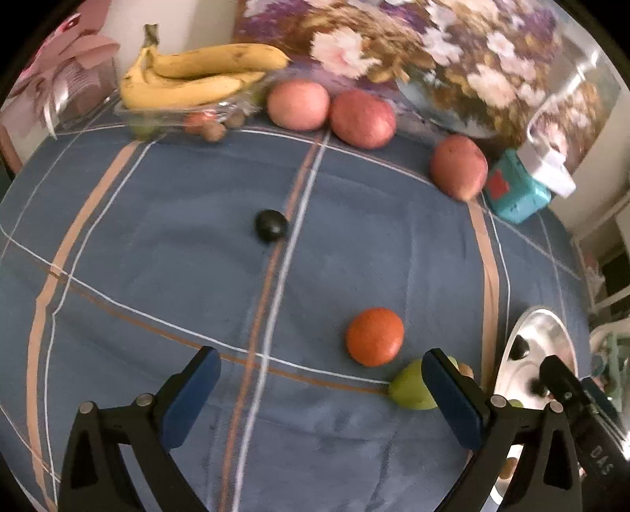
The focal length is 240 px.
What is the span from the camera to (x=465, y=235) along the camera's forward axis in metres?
0.229

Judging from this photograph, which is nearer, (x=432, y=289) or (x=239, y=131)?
(x=432, y=289)

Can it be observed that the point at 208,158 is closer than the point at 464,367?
No

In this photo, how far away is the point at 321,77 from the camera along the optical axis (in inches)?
9.23

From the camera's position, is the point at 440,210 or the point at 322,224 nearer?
the point at 322,224

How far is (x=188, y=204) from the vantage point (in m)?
0.183

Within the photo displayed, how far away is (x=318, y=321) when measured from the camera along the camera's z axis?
0.553ft

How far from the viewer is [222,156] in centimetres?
21.0

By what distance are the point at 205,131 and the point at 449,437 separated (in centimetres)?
37.1

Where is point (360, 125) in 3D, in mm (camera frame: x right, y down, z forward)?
(46, -163, 221)

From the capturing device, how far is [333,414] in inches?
5.74

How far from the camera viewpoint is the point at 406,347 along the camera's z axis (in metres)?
0.173

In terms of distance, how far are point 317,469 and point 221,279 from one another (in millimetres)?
152

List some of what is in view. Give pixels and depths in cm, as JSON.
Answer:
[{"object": "orange", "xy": [375, 336], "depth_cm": 14.1}, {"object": "table", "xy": [158, 244], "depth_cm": 16.5}]

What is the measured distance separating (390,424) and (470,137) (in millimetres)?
369

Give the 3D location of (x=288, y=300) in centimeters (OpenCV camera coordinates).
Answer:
(-2.1, 1.7, 17.0)

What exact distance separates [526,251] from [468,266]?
0.163 m

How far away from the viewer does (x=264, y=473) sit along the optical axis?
12.0cm
